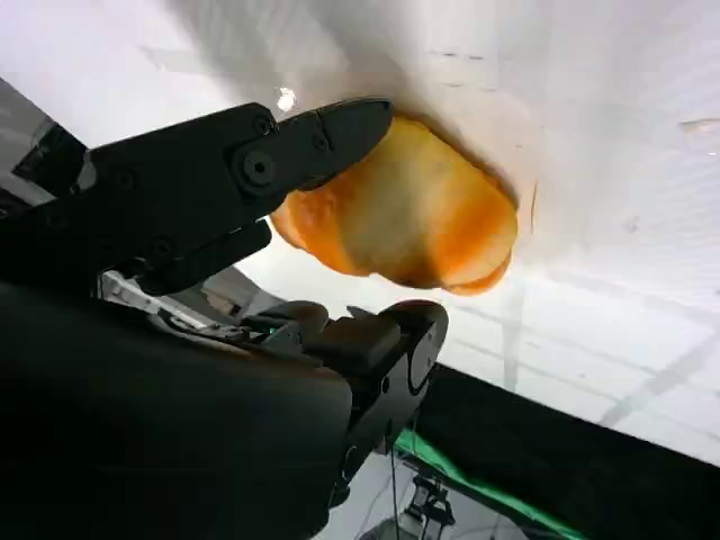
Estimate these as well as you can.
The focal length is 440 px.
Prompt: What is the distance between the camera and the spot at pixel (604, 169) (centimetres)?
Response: 12.9 centimetres.

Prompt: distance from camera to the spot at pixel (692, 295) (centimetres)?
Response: 16.4 centimetres.

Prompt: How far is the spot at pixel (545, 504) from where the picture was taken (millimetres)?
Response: 662 millimetres.

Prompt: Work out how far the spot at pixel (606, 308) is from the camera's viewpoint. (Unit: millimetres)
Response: 206 millimetres.

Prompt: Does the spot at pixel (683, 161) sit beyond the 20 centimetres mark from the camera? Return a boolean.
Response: False

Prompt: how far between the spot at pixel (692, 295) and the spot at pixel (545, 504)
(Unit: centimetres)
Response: 62.4 centimetres.

